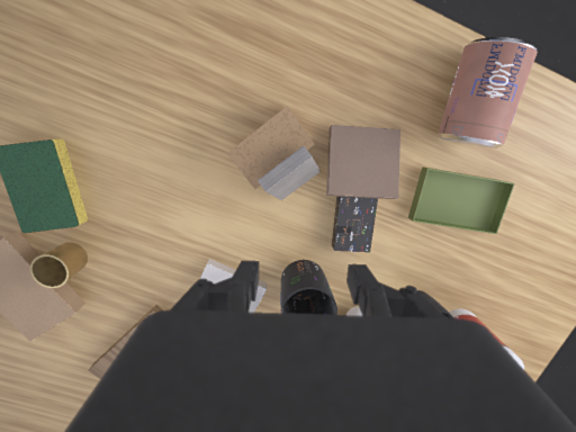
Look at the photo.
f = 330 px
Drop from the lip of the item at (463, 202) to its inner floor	1.6 centimetres
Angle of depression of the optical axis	74 degrees
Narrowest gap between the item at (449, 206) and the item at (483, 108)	3.9 centimetres
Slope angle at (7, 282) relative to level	0 degrees
